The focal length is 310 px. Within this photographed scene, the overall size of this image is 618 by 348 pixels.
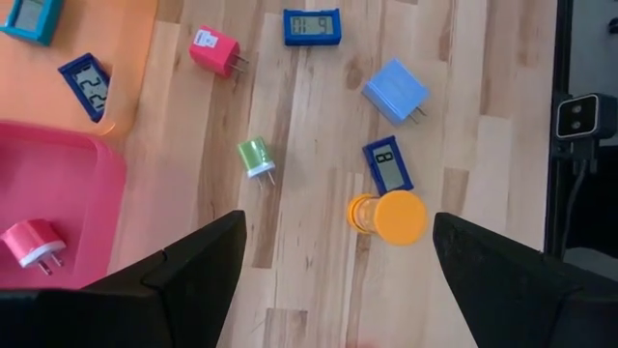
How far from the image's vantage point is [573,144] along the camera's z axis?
0.354 meters

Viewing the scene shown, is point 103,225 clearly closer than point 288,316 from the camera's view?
Yes

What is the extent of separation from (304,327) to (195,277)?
11.56 inches

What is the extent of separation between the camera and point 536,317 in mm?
65

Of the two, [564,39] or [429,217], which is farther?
[564,39]

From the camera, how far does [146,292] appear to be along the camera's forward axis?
2.22 inches

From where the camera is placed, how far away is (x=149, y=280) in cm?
6.1

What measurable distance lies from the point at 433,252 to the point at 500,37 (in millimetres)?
275

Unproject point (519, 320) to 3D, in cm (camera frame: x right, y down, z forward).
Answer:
(4.6, 3.2, 6.9)

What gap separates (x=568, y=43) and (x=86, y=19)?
562 mm

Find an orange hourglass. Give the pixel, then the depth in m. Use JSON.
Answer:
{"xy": [388, 215], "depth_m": 0.248}

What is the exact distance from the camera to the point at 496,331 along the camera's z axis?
0.076m

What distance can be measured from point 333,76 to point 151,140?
208 millimetres

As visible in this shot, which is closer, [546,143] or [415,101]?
[415,101]

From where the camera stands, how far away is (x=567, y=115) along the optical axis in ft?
1.171

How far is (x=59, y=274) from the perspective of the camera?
304mm

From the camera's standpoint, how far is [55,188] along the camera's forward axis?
0.309 metres

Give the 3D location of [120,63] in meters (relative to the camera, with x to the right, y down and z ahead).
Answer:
(-0.167, -0.099, 0.271)
